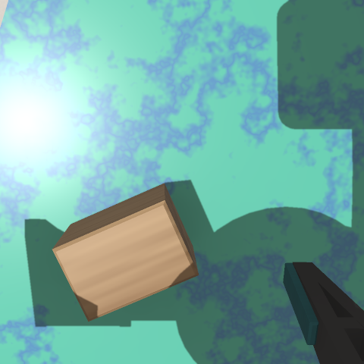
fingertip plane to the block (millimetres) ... 11
